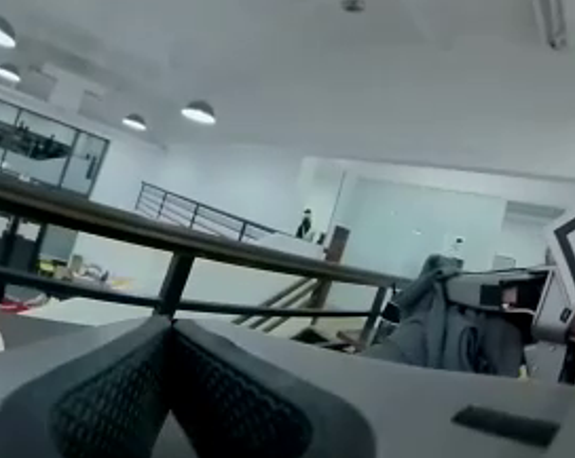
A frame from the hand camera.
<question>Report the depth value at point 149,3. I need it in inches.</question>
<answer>Depth: 126.5 in.</answer>
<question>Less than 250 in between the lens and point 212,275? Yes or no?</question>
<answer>Yes</answer>
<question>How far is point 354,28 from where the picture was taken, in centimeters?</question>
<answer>It's about 349.5 cm away.</answer>
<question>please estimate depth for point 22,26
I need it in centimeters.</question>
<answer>About 336.9 cm from the camera.</answer>
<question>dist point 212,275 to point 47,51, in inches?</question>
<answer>Around 213.0 in.</answer>
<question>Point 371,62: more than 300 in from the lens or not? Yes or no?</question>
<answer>No</answer>
